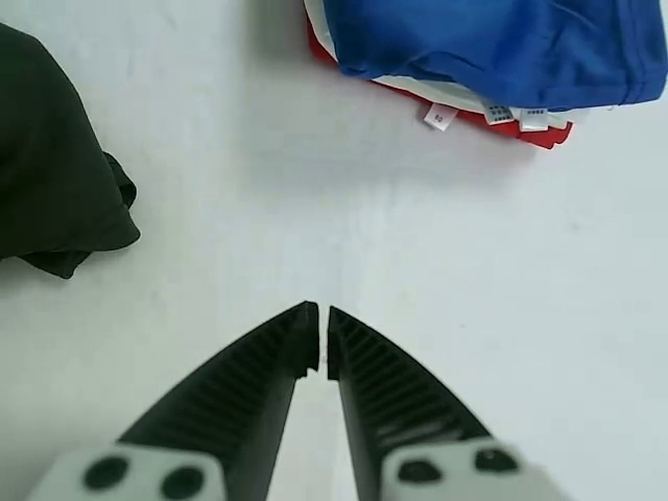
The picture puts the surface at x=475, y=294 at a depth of 267 mm.
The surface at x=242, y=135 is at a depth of 249 mm.
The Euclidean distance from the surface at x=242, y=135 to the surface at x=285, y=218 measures 49 mm.
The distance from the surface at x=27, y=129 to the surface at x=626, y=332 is 324 mm.
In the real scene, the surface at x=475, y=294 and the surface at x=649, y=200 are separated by 130 mm, point to point.
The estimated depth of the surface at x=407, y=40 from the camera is 173 mm.
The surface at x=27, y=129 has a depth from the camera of 184 mm.
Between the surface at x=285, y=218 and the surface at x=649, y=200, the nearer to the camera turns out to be the surface at x=285, y=218.
